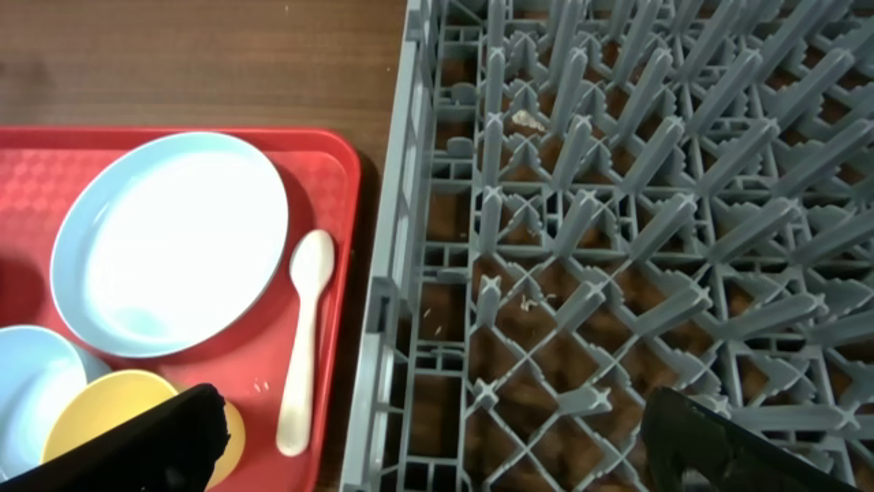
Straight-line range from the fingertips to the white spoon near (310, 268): 24.9 cm.
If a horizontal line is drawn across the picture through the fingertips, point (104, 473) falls below it.
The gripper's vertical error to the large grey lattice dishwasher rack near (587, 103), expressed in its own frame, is 2.8 cm up.
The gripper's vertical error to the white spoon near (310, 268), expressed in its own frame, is 8.0 cm down.
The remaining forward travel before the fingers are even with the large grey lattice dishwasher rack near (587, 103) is 29.4 cm.
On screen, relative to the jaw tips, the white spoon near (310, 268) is higher.
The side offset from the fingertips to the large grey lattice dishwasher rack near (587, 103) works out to 12.1 cm to the right.
